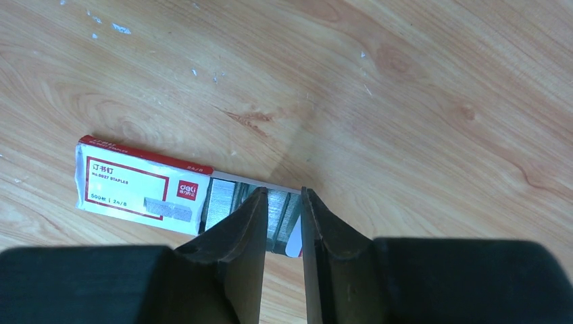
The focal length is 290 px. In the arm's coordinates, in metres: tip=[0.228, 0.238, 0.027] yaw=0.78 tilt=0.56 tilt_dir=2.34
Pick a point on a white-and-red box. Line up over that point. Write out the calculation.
White-and-red box: at (138, 185)
Where the gripper would land: (272, 185)
Gap right in the picture ≈ -0.070 m
Gap up in the picture ≈ 0.005 m
Picture right, in the arm's axes = (cos(yaw), sin(yaw)) = (cos(0.78), sin(0.78)) = (0.711, 0.703)
Picture up, in the arm's axes = (-sin(yaw), cos(yaw)) = (-0.703, 0.711)
Move = gap right * picture right + gap up * picture up = -0.070 * (0.711, 0.703) + 0.005 * (-0.703, 0.711) = (-0.053, -0.046) m
New position = tip + move = (0.228, 0.238) + (-0.053, -0.046) = (0.175, 0.192) m
Length of the move = sqrt((-0.053)^2 + (-0.046)^2) = 0.070 m
Lined up to begin with (within 0.02 m)? 0.070 >= 0.02, so no
